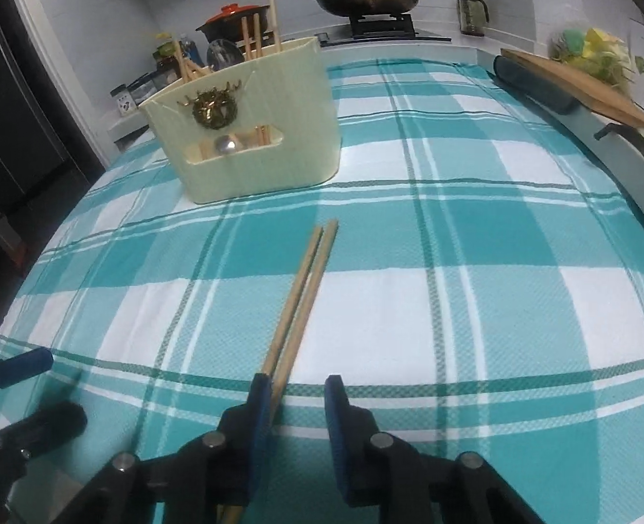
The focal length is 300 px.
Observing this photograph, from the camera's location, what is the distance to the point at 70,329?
0.690ft

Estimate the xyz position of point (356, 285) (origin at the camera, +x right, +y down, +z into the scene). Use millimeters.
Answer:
(21, 14, 182)

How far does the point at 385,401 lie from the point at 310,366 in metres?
0.044

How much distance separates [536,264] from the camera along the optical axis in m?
0.164

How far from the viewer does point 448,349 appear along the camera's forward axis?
0.466ft

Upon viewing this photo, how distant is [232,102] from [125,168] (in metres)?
0.435

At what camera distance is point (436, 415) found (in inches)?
4.74

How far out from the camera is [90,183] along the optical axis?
75.9cm

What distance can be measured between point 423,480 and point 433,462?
15 mm

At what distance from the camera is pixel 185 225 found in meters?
0.268

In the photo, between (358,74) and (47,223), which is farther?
(47,223)

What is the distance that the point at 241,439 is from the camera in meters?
0.075

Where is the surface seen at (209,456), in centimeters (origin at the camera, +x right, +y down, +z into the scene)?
(-3.0, 5.1, 6.3)

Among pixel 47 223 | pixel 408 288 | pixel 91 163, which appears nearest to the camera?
pixel 408 288

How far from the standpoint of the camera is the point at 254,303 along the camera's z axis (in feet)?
0.616

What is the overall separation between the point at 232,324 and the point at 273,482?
0.100 meters

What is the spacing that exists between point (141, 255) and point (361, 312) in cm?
22.0

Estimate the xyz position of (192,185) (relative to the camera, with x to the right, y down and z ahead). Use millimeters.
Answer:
(-126, -79, 271)

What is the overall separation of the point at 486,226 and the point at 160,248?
279 millimetres

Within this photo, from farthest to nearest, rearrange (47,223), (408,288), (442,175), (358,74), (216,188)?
1. (47,223)
2. (358,74)
3. (216,188)
4. (442,175)
5. (408,288)

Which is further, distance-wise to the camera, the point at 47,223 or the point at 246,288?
the point at 47,223

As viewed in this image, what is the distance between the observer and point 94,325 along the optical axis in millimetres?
207

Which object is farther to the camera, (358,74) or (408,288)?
(358,74)
